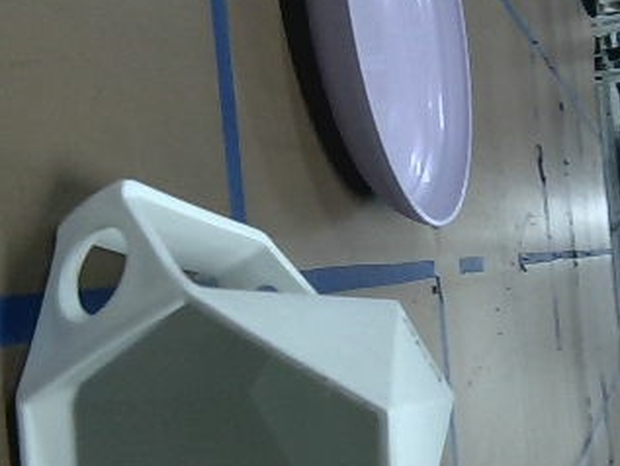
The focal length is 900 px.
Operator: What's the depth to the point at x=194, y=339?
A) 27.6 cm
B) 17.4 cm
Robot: B
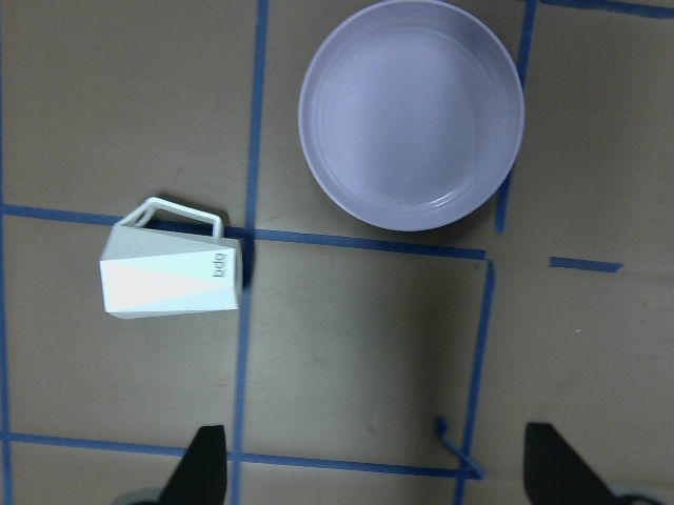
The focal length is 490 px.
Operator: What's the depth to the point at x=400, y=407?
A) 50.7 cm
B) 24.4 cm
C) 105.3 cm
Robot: A
